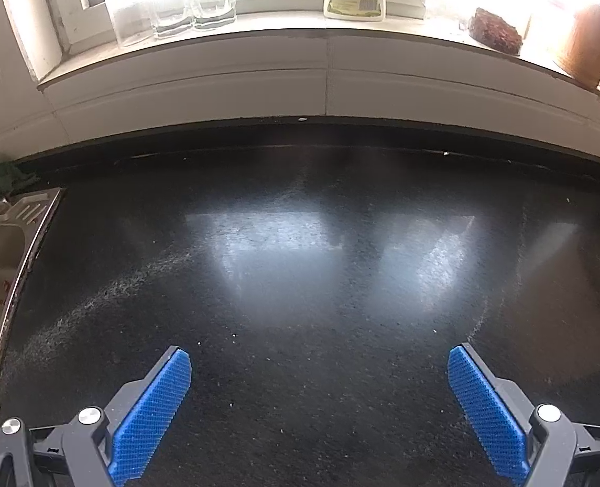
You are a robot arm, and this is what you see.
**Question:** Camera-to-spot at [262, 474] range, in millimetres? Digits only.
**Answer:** 214

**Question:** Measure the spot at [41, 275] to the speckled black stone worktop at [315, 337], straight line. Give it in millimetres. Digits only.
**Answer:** 371

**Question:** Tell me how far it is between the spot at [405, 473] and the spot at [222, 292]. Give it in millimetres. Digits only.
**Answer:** 243

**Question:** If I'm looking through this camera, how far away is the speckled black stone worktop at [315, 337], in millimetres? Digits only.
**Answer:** 285

